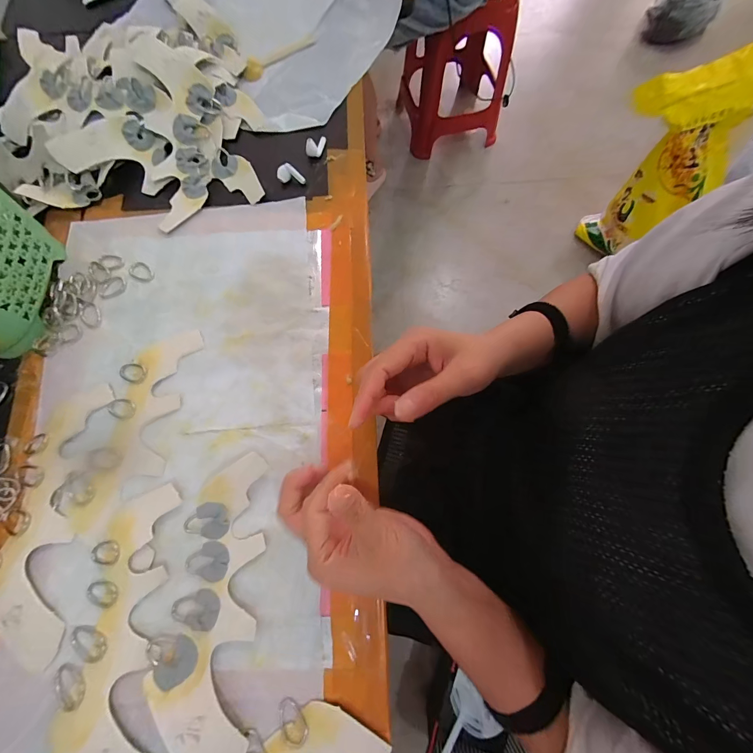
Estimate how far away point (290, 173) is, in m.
0.377
